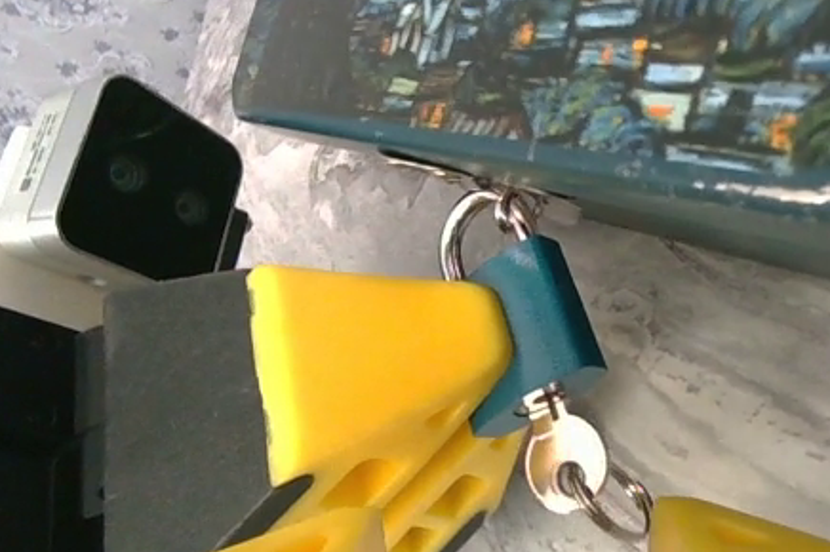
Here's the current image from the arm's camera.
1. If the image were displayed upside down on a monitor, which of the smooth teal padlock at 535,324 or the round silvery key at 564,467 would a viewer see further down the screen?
The smooth teal padlock.
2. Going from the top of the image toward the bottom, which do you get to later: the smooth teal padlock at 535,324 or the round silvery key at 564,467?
The round silvery key.
